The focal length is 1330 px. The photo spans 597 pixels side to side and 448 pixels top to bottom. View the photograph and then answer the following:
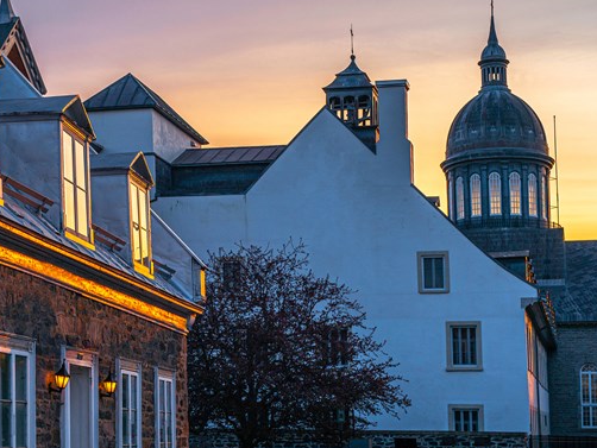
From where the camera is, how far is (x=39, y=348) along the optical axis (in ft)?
55.2

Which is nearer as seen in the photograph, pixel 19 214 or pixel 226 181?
pixel 19 214

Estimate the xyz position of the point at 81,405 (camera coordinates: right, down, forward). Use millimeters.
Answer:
(-3126, 2621, 19082)

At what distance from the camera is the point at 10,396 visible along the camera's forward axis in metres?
15.8

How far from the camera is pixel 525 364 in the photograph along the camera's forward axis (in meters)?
46.4

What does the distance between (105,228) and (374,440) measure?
26119 mm

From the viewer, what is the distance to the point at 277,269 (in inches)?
1663

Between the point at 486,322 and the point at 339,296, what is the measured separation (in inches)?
228

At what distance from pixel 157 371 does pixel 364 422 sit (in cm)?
1741

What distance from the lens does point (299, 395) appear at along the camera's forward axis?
37.5 meters

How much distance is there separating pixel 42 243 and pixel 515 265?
37022 mm

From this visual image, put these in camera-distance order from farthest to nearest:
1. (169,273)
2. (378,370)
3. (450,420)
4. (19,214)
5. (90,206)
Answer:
(450,420) > (378,370) > (169,273) > (90,206) > (19,214)

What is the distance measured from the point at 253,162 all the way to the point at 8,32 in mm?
32850

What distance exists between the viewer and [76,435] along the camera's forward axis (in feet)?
62.4

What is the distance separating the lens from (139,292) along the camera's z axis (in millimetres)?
21320

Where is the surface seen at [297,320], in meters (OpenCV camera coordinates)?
(-0.02, 2.86, 39.50)

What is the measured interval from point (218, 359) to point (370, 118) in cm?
2403

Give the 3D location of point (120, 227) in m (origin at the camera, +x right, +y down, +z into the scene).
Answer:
(-2.99, 0.06, 22.38)

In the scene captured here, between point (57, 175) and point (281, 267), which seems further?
point (281, 267)

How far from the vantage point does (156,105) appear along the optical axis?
51808mm

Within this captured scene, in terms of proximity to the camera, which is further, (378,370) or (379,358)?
(379,358)

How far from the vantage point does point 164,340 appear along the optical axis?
23.6m

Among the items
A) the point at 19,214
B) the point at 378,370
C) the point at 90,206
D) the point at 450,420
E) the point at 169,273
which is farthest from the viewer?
the point at 450,420
